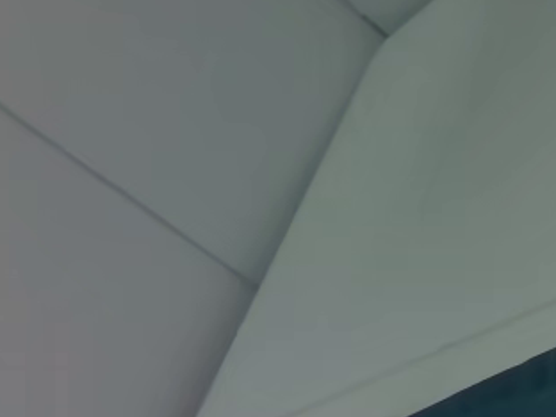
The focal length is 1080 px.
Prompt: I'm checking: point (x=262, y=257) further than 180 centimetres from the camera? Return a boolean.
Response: False

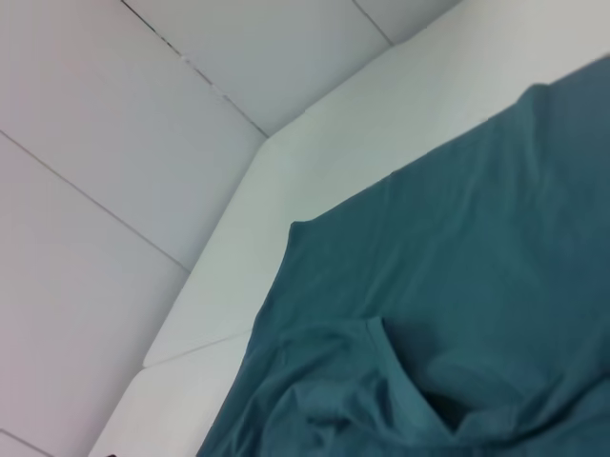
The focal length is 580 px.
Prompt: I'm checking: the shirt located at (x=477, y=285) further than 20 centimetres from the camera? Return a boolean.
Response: True

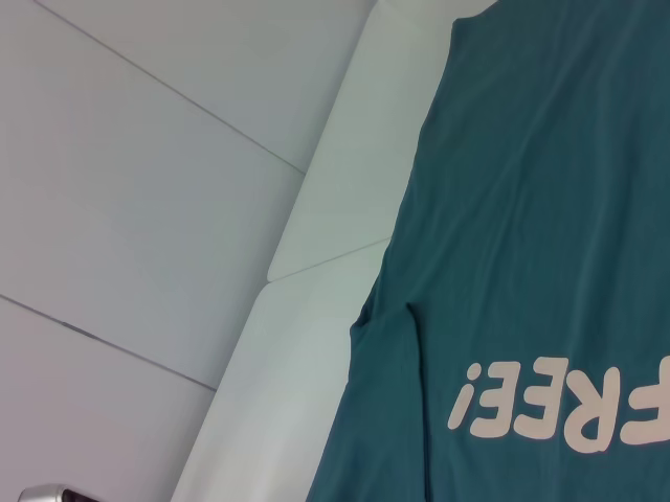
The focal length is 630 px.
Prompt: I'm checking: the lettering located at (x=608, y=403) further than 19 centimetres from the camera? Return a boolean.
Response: True

